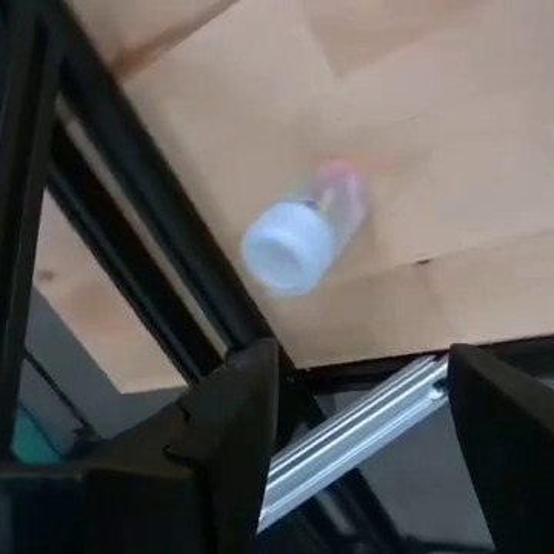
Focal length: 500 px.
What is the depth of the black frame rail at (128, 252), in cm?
31.9
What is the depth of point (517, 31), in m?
0.175
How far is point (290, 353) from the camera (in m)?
0.321
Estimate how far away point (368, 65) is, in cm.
20.1
